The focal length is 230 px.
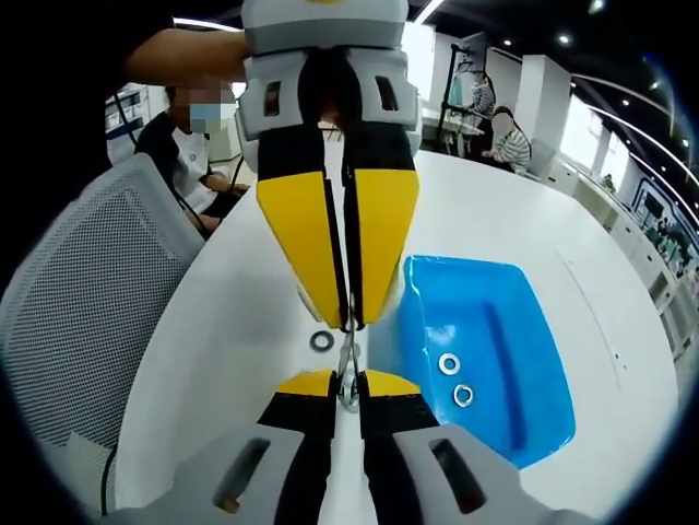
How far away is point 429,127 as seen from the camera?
1881 mm

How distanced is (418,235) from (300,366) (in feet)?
0.714

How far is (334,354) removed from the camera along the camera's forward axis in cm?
17.2

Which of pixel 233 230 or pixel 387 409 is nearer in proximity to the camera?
pixel 387 409

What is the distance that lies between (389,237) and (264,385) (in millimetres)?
147

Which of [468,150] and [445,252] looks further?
[468,150]

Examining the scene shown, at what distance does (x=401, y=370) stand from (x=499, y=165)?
2119 mm

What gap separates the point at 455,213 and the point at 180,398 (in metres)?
0.427

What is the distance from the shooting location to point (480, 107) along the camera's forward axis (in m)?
1.322

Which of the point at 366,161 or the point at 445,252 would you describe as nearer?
the point at 366,161

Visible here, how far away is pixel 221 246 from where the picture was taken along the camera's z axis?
0.841 ft

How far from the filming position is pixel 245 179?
217.7 centimetres

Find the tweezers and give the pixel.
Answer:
[350,362]

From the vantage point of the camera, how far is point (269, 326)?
0.185 m

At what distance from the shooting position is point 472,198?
40.3 cm

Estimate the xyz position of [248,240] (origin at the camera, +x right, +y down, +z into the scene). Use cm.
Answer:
(-12.8, -3.4, 26.7)

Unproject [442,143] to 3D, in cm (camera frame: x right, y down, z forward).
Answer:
(89.5, -119.9, 188.9)

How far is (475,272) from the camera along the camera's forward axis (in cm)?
18.5
